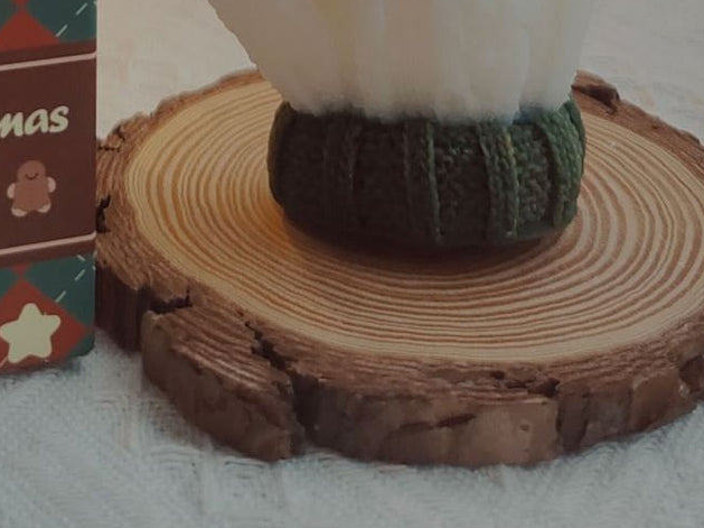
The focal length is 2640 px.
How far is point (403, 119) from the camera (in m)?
0.361
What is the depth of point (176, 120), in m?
0.408
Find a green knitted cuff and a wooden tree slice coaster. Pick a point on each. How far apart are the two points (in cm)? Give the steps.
Green knitted cuff: at (426, 177), depth ≈ 35.8 cm
Wooden tree slice coaster: at (430, 317), depth ≈ 35.2 cm
Difference in the image plane ≈ 1.8 cm
Depth difference = 35.8 - 35.2 = 0.6 cm
Total distance = √(difference in the image plane² + depth difference²) = √(1.8² + 0.6²) = 1.9 cm
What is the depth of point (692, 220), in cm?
37.7
